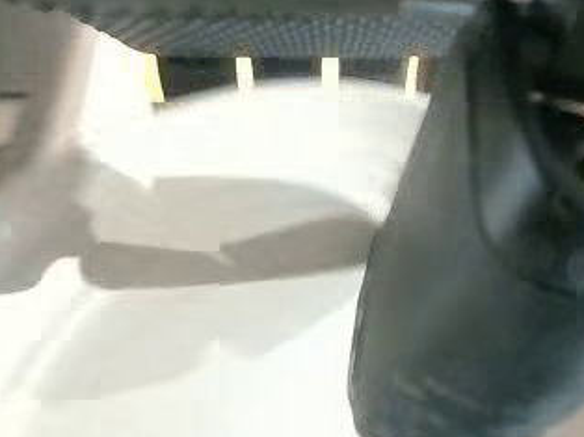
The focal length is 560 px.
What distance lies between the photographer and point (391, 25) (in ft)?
0.224

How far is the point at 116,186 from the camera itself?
4.65 inches

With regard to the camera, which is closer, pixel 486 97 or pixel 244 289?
pixel 486 97

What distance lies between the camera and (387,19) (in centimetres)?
6.6

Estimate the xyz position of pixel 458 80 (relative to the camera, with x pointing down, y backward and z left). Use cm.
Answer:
(-1.5, -6.1, -1.9)

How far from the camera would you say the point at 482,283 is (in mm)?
67

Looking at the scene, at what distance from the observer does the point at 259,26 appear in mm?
73

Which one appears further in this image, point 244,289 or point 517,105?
point 244,289

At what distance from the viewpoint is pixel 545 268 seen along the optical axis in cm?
5.4

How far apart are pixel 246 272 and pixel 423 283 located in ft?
0.196

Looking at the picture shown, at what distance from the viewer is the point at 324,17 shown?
0.226 feet

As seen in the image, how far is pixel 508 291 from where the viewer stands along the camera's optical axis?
6.1cm

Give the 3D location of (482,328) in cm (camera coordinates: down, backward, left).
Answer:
(1.4, -6.8, -2.4)

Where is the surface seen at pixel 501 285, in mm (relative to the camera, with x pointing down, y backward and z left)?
(8, -62, -24)

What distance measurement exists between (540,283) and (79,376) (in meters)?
0.104

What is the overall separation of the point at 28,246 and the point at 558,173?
0.099 meters

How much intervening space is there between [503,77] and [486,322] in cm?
3.0

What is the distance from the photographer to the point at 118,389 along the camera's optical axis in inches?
5.12
